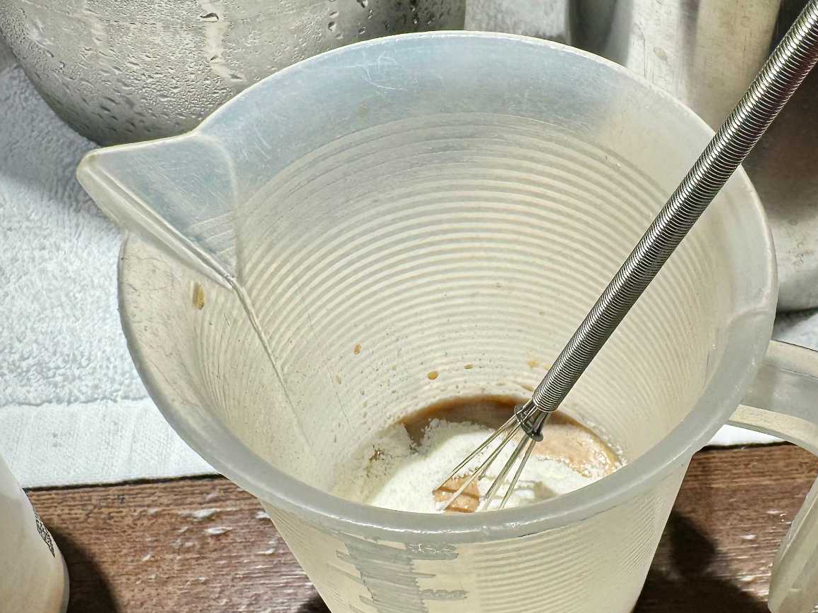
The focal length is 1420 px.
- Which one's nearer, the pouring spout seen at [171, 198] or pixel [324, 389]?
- the pouring spout seen at [171, 198]
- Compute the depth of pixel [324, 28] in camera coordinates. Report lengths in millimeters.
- 362 millimeters
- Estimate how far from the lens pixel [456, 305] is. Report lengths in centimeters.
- 33.6 centimeters
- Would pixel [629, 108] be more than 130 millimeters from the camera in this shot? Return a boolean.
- true
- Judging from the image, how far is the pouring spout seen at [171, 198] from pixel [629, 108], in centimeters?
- 8.9 centimeters
